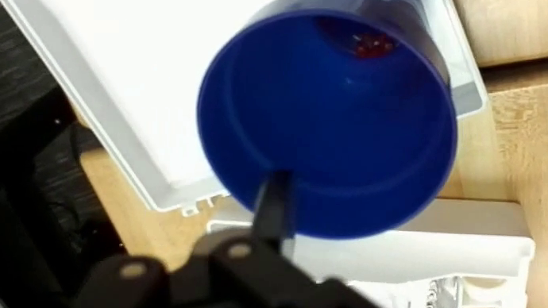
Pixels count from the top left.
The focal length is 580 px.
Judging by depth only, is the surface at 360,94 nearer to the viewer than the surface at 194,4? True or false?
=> True.
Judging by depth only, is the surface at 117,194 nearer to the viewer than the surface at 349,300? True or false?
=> False.
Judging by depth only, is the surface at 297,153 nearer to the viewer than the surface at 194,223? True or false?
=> True.
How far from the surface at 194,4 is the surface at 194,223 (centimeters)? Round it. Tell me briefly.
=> About 17 centimetres apart.
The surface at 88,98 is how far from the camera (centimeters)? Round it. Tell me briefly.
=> Maybe 38 centimetres.
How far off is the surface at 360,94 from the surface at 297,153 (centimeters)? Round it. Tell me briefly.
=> approx 5 centimetres
